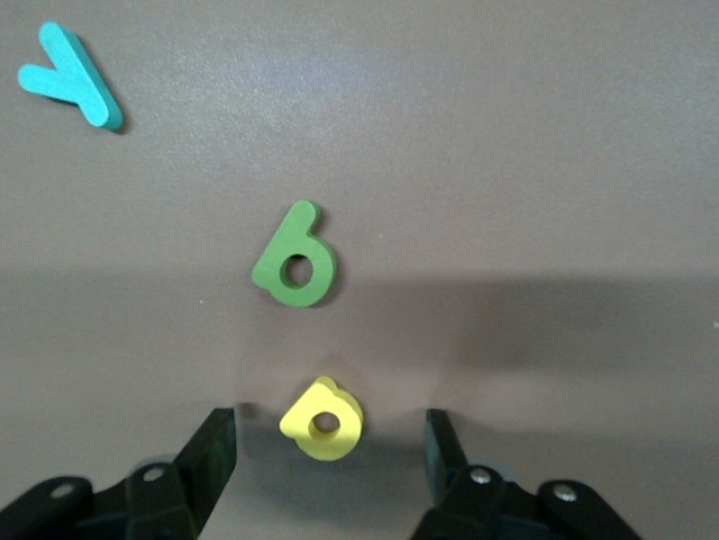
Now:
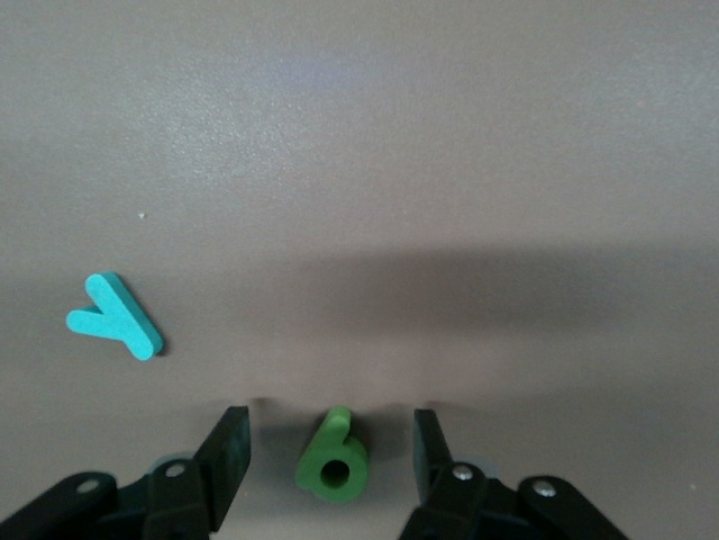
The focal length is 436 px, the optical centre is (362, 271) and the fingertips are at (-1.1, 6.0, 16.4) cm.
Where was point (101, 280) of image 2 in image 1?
[57, 31]
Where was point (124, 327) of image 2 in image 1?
[79, 87]
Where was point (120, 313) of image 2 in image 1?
[75, 69]
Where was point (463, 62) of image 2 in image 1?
out of view
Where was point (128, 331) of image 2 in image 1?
[83, 92]
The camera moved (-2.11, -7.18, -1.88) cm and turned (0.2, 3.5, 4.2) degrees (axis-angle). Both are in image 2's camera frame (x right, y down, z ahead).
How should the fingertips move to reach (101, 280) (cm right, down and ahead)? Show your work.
Same point in image 1: (57, 31)
Lens distortion: small
With the camera's turn undone = (57, 31) rotated by (-0.2, -3.5, -4.2) degrees = (-2, 47)
Parallax in y = 47 − 280 = -233 px
Pixels from centre = 47 − 271 = -224 px
Depth = (focal length × move down − pixels from centre × move ahead) ÷ parallax = (436 × (-7.18) − (-224) × (-1.88)) ÷ (-233) = (-3130.48 − 421.12) ÷ (-233) = -3551.6 ÷ (-233) = 15.2 cm
Right of the camera = (x − centre x) × depth ÷ focal length = (101 − 362) × 15.2 ÷ 436 = -9.1 cm
Down from the camera = (y − centre y) × depth ÷ focal length = (280 − 271) × 15.2 ÷ 436 = 0.3 cm
From the fingertips = (right, down, depth) − fingertips = (-9.1, 0.3, 15.2) − (-1.1, 6.0, 16.4) = (-8.0, -5.7, -1.2) cm
Is that point where the fingertips would close? no
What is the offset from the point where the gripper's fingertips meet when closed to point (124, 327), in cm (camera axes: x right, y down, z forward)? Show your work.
Same point in image 1: (79, 87)
Lens distortion: small
With the camera's turn undone = (79, 87) rotated by (-0.2, -3.5, -4.2) degrees = (27, 104)
Parallax in y = 104 − 327 = -223 px
Pixels from centre = 104 − 271 = -167 px
Depth = (focal length × move down − pixels from centre × move ahead) ÷ parallax = (436 × (-7.18) − (-167) × (-1.88)) ÷ (-223) = (-3130.48 − 313.96) ÷ (-223) = -3444.44 ÷ (-223) = 15.4 cm
Right of the camera = (x − centre x) × depth ÷ focal length = (124 − 362) × 15.4 ÷ 436 = -8.4 cm
Down from the camera = (y − centre y) × depth ÷ focal length = (327 − 271) × 15.4 ÷ 436 = 2.0 cm
From the fingertips = (right, down, depth) − fingertips = (-8.4, 2.0, 15.4) − (-1.1, 6.0, 16.4) = (-7.3, -4.0, -1.0) cm
Is that point where the fingertips would close? no
